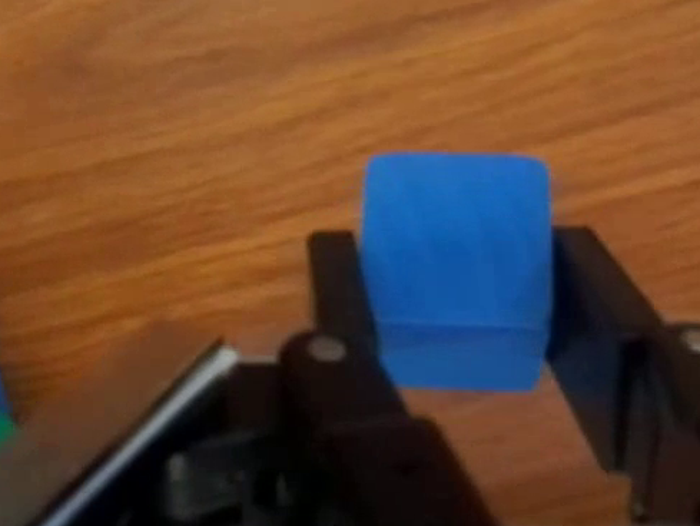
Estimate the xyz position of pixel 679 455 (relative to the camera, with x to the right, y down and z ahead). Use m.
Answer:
(0.035, 0.020, 0.116)

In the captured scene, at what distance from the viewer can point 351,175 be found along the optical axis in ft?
0.783

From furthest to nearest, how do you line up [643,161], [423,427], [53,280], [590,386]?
[53,280] → [643,161] → [590,386] → [423,427]

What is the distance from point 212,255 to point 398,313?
0.316 feet

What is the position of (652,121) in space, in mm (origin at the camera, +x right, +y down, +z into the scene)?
(65, -31, 228)

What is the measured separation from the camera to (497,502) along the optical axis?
256mm

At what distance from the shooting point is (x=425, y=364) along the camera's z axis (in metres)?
0.167

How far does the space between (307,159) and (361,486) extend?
0.150 m

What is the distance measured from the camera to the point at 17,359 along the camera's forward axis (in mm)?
261

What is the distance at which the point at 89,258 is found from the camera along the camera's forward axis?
0.251 m

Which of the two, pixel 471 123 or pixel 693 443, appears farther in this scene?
pixel 471 123

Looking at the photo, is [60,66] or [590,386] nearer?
[590,386]

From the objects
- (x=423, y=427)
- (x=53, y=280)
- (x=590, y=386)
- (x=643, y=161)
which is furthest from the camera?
(x=53, y=280)

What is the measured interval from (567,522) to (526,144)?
3.57 inches

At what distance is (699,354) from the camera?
13.0 cm

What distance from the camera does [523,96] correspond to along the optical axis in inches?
9.05

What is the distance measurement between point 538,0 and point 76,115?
0.108 m

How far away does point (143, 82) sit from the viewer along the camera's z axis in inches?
9.37

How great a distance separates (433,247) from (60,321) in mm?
124

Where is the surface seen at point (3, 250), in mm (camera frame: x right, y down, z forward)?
(-85, -3, 253)

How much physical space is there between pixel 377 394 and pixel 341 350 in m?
0.013

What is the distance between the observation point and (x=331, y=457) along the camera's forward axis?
101mm
